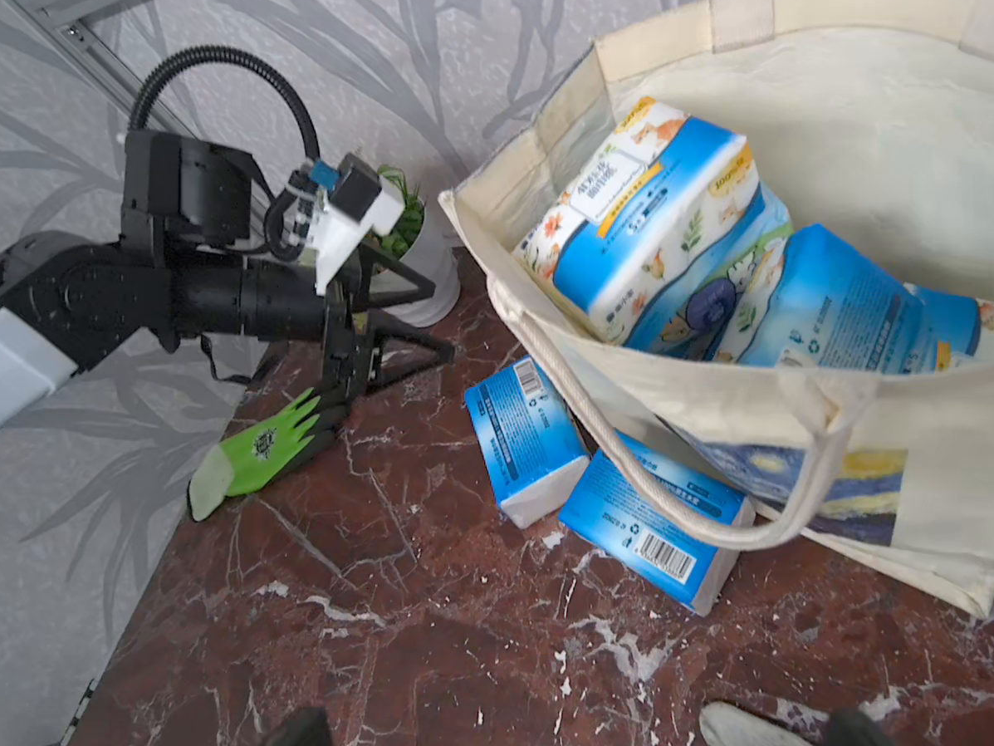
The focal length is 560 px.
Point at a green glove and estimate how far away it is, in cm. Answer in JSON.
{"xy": [237, 467], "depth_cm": 72.9}
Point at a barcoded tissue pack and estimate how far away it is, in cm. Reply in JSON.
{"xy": [609, 512], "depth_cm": 46.0}
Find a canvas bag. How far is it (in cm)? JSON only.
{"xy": [974, 118], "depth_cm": 31.9}
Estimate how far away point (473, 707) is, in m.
0.501
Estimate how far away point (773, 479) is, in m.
0.331
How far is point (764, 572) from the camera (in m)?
0.466
